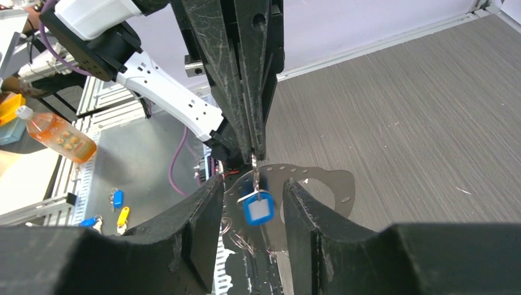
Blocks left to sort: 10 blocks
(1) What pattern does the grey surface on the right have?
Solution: It has fine parallel lines running across it.
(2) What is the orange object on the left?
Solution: It is a plastic bottle that looks orange.
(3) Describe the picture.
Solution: A close view from a gripper shows a black and white robot arm over a grey surface, with a small blue object near the gripper and an orange bottle off to the left.
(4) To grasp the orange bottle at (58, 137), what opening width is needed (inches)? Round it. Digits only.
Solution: 3
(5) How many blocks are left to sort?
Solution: 10 blocks
